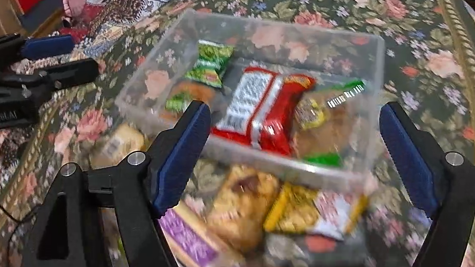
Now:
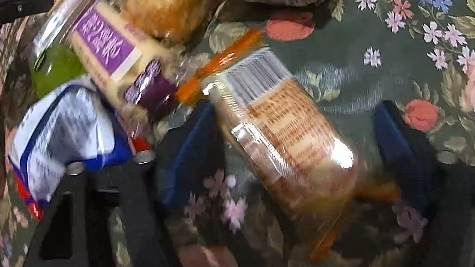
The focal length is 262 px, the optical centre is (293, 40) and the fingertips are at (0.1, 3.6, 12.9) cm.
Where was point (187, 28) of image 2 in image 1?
[255, 244]
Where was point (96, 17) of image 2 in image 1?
[173, 215]
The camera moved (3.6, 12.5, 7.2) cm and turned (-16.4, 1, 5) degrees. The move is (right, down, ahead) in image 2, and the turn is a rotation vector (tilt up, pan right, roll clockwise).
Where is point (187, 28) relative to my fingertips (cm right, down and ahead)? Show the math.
Same point in image 1: (255, 244)
Lens distortion: too large to triangulate
Depth ≈ 13.7 cm
Right of the camera ≈ -5.9 cm
Down from the camera ≈ -0.7 cm
From the fingertips = (right, down, depth) − fingertips = (-5.9, -0.7, 13.7) − (0.1, 3.6, 12.9) = (-6.0, -4.3, 0.8) cm
Between the fingers? no
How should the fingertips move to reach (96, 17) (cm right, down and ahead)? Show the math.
Same point in image 1: (173, 215)
Lens distortion: too large to triangulate
Depth ≈ 14.3 cm
Right of the camera ≈ -13.7 cm
Down from the camera ≈ -1.6 cm
From the fingertips = (right, down, depth) − fingertips = (-13.7, -1.6, 14.3) − (0.1, 3.6, 12.9) = (-13.8, -5.2, 1.4) cm
Between the fingers? no
